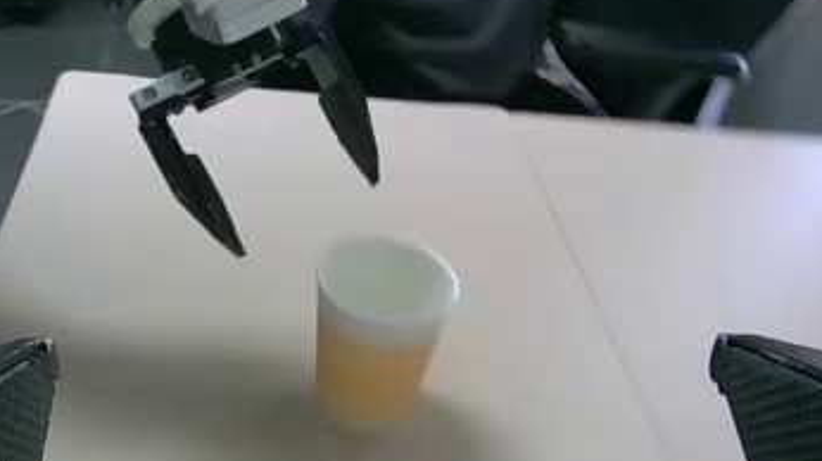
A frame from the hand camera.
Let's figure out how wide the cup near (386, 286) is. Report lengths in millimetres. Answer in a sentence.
A gripper closing on the cup near (386, 286) needs an opening of about 59 mm.

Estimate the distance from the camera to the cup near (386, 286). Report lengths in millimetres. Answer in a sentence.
The photo places the cup near (386, 286) at a depth of 469 mm.

